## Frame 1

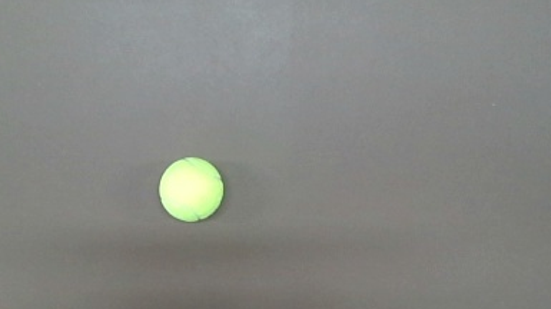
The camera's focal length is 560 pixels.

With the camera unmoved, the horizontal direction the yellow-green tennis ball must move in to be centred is right.
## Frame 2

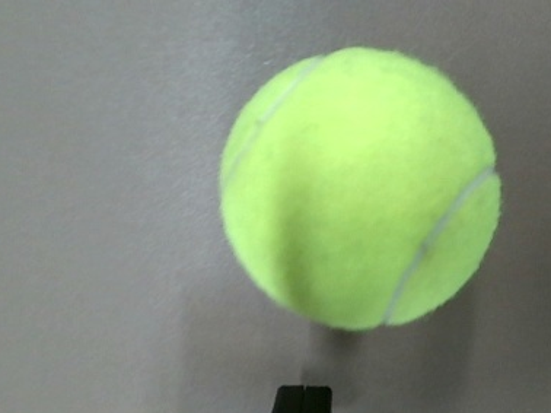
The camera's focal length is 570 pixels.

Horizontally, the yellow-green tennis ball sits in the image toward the right.
